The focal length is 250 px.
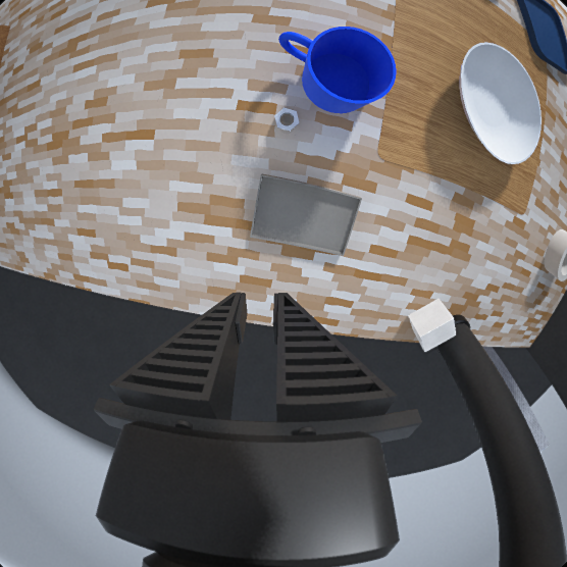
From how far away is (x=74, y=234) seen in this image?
1.058 ft

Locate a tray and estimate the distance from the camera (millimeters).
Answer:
(304, 214), 313 millimeters

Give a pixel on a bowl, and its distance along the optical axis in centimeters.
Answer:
[491, 112], 20.8 centimeters

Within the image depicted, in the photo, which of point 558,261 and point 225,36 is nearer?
point 225,36

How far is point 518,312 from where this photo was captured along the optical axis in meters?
0.407

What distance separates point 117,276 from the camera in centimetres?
36.8

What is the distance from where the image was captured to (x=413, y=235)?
32.5cm

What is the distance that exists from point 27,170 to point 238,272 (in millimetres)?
475

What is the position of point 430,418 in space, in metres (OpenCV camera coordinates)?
(1.468, 1.342, 1.898)

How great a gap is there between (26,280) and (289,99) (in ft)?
6.900

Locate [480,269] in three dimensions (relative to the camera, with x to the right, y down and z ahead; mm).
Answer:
(361, -26, 351)

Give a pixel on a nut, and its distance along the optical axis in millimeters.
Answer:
(287, 112), 237 millimeters

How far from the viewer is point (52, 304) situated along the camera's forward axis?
120.9 centimetres

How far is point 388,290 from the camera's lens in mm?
376

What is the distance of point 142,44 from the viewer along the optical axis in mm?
178

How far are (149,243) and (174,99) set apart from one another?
0.213 meters

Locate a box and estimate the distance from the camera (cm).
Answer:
(432, 324), 35.3 cm

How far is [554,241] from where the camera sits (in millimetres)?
295

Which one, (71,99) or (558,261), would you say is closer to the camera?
(71,99)

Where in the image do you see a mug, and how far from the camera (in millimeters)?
[343,67], 209 millimeters

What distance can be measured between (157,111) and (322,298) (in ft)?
1.197

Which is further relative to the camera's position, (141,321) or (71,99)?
(141,321)
